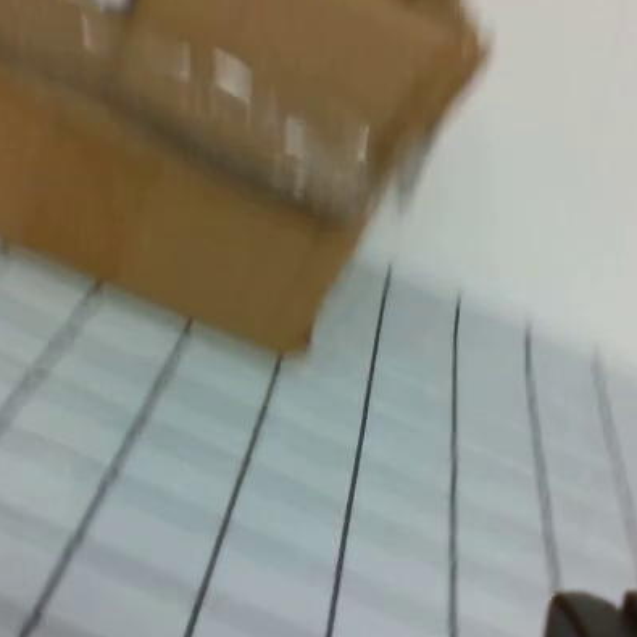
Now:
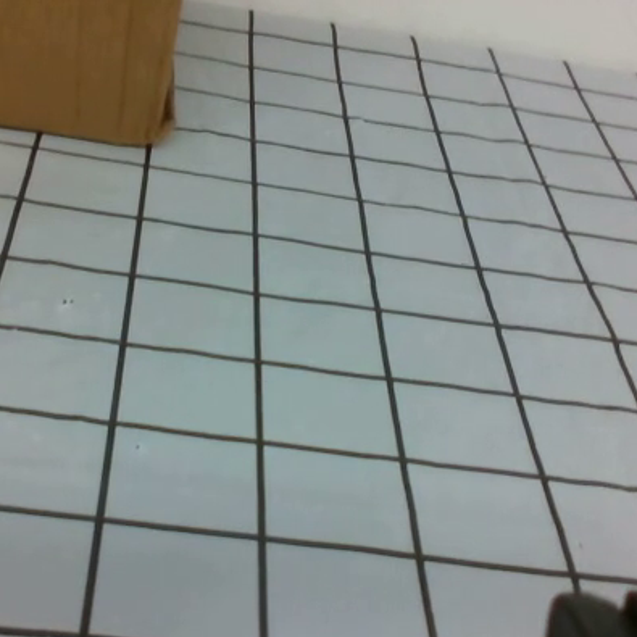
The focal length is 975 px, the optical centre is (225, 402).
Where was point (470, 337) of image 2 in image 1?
[530, 611]
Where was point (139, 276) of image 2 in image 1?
[251, 470]
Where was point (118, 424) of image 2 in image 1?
[207, 602]
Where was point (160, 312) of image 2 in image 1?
[263, 507]
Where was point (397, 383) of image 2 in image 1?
[458, 635]
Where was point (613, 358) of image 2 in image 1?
out of view
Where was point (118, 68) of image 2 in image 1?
[279, 287]
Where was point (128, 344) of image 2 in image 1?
[230, 529]
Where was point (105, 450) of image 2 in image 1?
[191, 623]
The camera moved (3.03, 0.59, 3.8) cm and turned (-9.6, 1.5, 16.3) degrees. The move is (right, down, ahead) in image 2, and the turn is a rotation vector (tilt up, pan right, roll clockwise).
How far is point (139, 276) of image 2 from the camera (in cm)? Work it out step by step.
In image 1: (251, 470)
Lens distortion: small
Without the rotation = (251, 470) rotated by (9.6, -1.5, -16.3) degrees = (221, 302)
Shift in x = 221 − 139 = 82 px
Pixels from centre = 221 − 225 = -4 px
Depth = (focal length × move right − pixels from centre × move ahead) / shift = (975 × 3.03 − (-4) × 3.8) / 82 = (2954.25 − (-15.2)) / 82 = 2969.45 / 82 = 36.2 cm
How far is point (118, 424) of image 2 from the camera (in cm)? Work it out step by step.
In image 1: (207, 602)
Lens distortion: small
Without the rotation = (207, 602) rotated by (9.6, -1.5, -16.3) degrees = (215, 439)
Shift in x = 215 − 118 = 97 px
Pixels from centre = 215 − 225 = -10 px
Depth = (focal length × move right − pixels from centre × move ahead) / shift = (975 × 3.03 − (-10) × 3.8) / 97 = (2954.25 − (-38)) / 97 = 2992.25 / 97 = 30.8 cm
